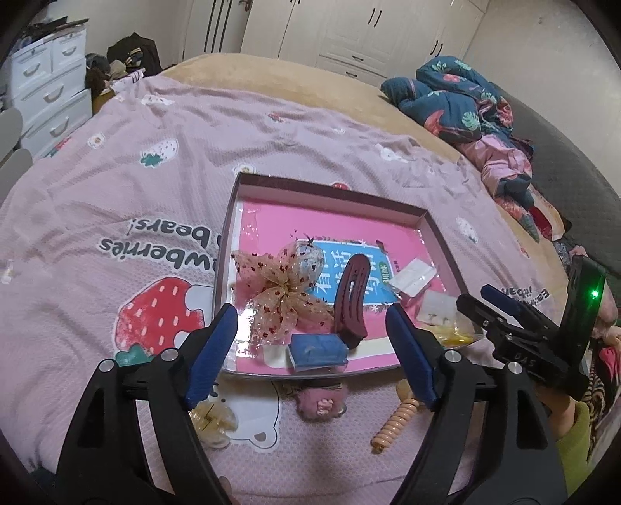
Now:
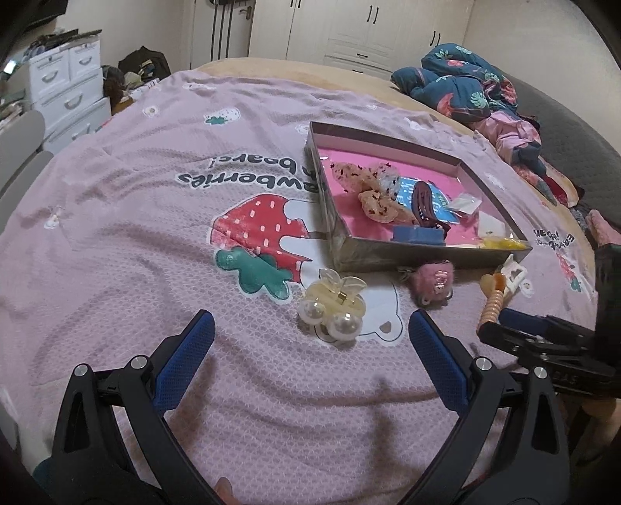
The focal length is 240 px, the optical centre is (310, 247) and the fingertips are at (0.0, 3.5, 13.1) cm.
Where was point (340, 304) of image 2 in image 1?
[205, 426]
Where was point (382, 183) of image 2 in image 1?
[298, 269]
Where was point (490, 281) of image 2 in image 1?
[406, 388]
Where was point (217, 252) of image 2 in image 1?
[116, 353]
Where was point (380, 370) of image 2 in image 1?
[247, 472]
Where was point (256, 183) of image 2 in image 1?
[165, 261]
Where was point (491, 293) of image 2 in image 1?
[404, 402]
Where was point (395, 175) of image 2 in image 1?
[316, 257]
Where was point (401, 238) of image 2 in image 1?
[296, 352]
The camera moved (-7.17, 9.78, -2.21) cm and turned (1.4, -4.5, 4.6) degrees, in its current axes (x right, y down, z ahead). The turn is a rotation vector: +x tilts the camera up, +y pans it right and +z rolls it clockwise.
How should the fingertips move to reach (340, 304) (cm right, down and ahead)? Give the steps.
Same point in image 1: (205, 426)
Lens distortion: too large to triangulate
Estimated depth ≈ 14.8 cm
Right of the camera ≈ 2.0 cm
Down from the camera ≈ 3.6 cm
From the fingertips = (right, down, depth) - fingertips = (2.0, 3.6, 14.8) - (0.0, 3.5, 13.1) = (2.0, 0.1, 1.7) cm
Would the fingertips close on that exact spot? no
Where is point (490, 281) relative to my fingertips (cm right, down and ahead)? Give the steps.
Same point in image 1: (406, 388)
Lens distortion: too large to triangulate
Estimated depth ≈ 20.3 cm
Right of the camera ≈ 19.4 cm
Down from the camera ≈ 3.6 cm
From the fingertips = (right, down, depth) - fingertips = (19.4, 3.6, 20.3) - (0.0, 3.5, 13.1) = (19.4, 0.1, 7.2) cm
Would the fingertips close on that exact spot? no
